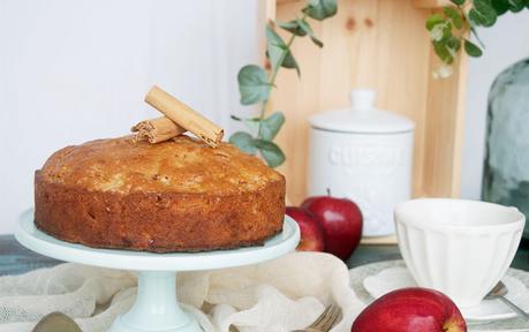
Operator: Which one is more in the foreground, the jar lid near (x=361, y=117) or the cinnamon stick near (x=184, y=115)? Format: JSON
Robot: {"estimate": "cinnamon stick"}
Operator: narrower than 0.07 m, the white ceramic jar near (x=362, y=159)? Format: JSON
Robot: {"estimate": false}
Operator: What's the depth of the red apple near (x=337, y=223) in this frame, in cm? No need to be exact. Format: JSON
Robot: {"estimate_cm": 135}
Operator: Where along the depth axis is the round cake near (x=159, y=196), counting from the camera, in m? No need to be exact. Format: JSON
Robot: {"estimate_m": 1.01}
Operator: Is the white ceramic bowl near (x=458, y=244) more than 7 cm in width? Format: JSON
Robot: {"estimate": true}
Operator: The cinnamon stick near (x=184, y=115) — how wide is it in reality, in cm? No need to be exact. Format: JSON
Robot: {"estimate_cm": 2}
